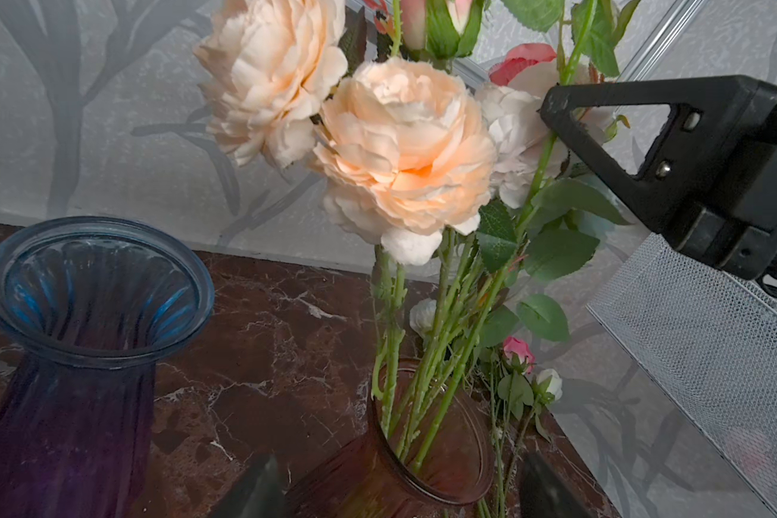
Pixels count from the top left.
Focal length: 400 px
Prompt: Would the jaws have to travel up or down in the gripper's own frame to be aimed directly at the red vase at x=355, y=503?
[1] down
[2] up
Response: 1

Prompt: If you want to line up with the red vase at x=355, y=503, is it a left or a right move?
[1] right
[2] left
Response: 2

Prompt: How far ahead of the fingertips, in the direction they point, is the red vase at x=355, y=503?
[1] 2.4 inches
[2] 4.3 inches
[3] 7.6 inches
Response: 2

